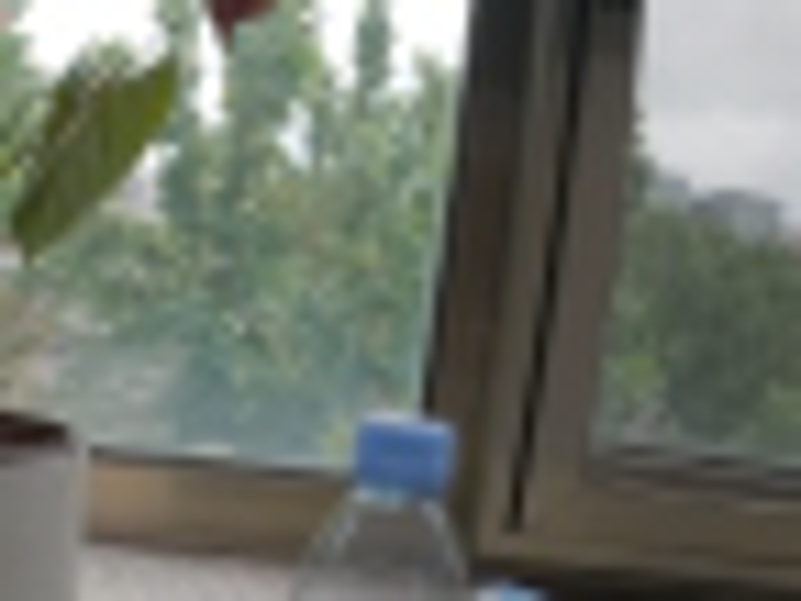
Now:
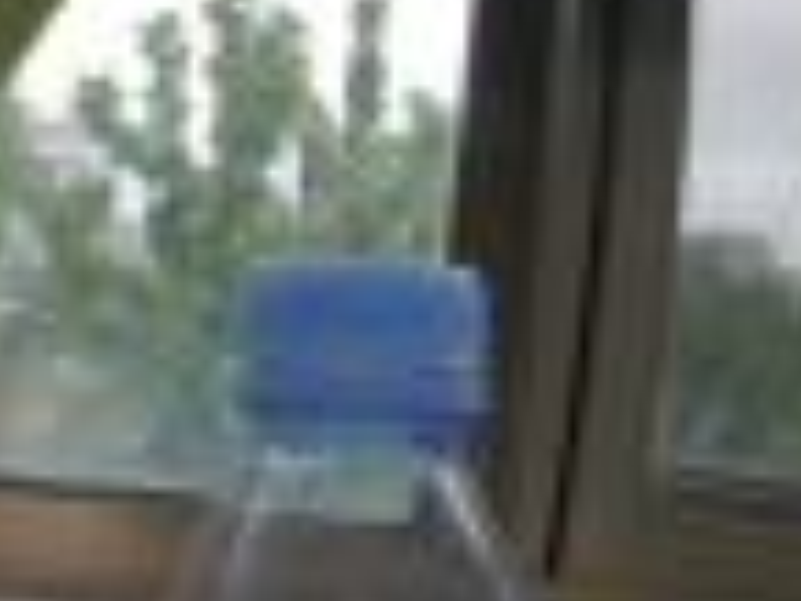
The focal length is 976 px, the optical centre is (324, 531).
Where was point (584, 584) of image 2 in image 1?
[538, 535]
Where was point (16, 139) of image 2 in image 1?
hidden
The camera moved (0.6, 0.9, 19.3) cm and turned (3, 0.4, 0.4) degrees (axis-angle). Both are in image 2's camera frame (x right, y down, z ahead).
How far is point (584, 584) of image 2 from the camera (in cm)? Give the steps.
Match in image 1: (538, 535)
Lens distortion: small
Corrected for the turn = (538, 535) rotated by (-3, -0.4, -0.4) degrees = (531, 585)
Parallax in x = 531 - 584 = -53 px
Pixels from centre = 531 - 324 = 207 px
Depth = (focal length * move right - pixels from centre * move ahead) / parallax = (976 * 0.6 - 207 * 19.3) / (-53) = (585.6 - 3995.1) / (-53) = -3409.5 / (-53) = 64.3 cm
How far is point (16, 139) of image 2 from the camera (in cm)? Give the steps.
Match in image 1: hidden, so can't triangulate
Estimated depth ~ 66.0 cm
